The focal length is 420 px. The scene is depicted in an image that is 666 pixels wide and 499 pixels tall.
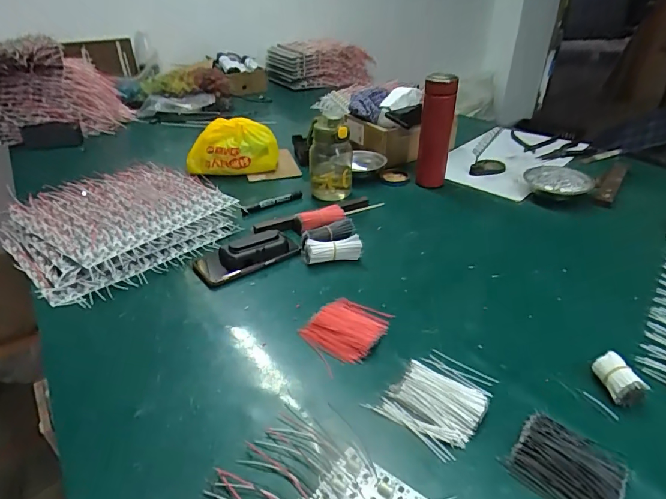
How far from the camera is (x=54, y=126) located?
109.6 centimetres

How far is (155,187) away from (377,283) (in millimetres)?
488

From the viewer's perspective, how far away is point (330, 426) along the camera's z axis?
430mm

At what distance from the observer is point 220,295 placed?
60.5 centimetres

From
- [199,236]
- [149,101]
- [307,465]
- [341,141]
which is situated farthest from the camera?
[149,101]

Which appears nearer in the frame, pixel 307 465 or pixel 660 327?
pixel 307 465

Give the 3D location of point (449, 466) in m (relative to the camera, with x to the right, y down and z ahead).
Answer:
(0.111, 0.206, 0.397)

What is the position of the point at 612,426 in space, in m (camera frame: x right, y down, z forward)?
(0.288, 0.183, 0.432)

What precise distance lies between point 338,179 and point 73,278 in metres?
0.516

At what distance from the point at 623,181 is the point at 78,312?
1000 mm

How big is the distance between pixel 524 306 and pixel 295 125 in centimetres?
114.4

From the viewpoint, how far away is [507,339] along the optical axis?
53.4cm

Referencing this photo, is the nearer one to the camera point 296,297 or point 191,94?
point 296,297

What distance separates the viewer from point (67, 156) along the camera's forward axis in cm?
107.2

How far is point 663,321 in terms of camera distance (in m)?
0.538

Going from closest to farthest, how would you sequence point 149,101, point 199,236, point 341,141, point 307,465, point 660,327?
1. point 307,465
2. point 660,327
3. point 199,236
4. point 341,141
5. point 149,101

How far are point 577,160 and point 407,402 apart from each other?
79.6cm

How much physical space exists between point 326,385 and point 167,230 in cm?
39.5

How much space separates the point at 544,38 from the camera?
6.992 feet

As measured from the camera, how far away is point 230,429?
425 millimetres

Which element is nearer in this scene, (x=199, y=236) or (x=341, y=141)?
(x=199, y=236)

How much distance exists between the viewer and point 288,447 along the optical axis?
0.411m

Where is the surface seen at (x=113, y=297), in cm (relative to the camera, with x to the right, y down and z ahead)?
(-31.6, 6.9, 60.3)
